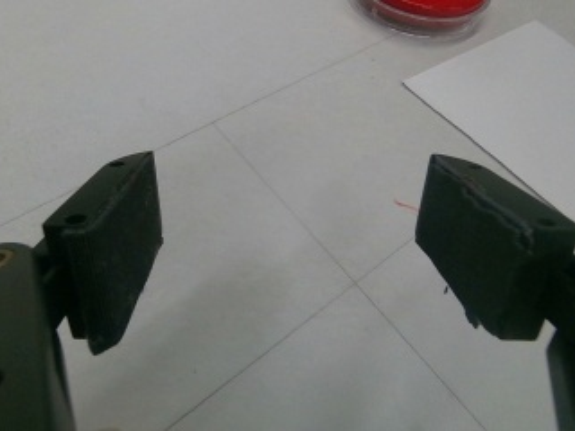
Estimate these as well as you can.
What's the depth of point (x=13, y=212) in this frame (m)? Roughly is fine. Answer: Roughly 0.13 m from the viewpoint.
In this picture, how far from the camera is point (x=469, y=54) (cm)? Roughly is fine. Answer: Maybe 21 cm.
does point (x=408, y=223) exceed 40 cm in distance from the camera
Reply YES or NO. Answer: NO
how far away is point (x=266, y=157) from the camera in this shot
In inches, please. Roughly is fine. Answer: Around 6 in.
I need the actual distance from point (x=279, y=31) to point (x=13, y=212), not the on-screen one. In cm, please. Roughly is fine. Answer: The distance is about 15 cm.
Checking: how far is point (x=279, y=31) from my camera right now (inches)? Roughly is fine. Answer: Maybe 8 in.
